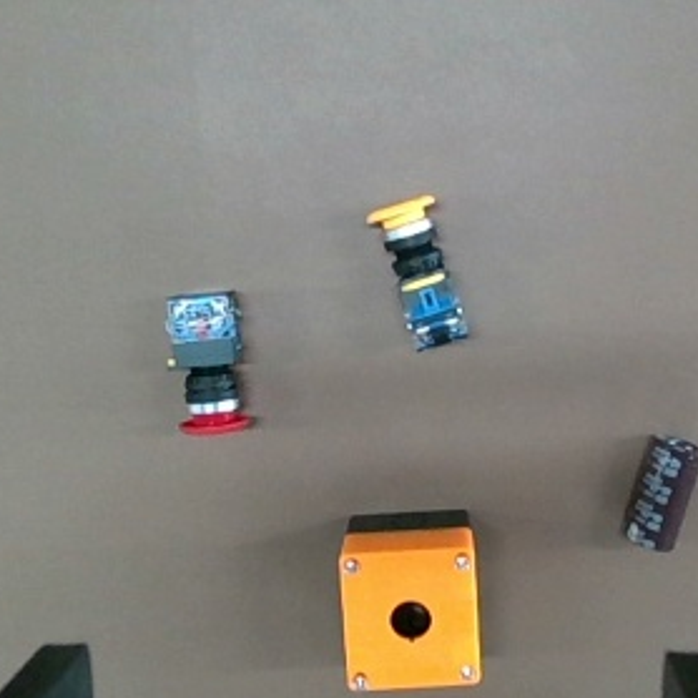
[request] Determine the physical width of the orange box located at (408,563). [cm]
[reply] about 7.2cm
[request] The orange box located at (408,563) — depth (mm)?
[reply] about 513mm
